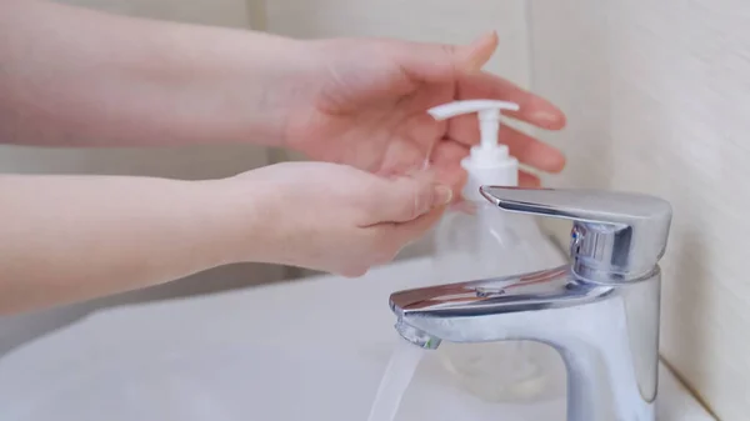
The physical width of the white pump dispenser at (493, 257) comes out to 0.08 metres.
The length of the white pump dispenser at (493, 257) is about 0.18 metres.
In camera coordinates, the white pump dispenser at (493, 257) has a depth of 0.74 metres.
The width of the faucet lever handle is 0.04 metres.
